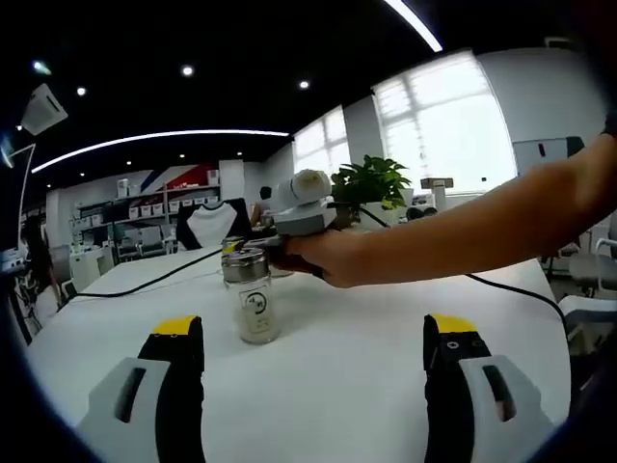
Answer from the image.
the white desk @ (366, 356) distance to camera (cm): 14
the surface at (170, 185) distance to camera (cm): 402
the upright seasoning bottle @ (253, 297) distance to camera (cm): 16
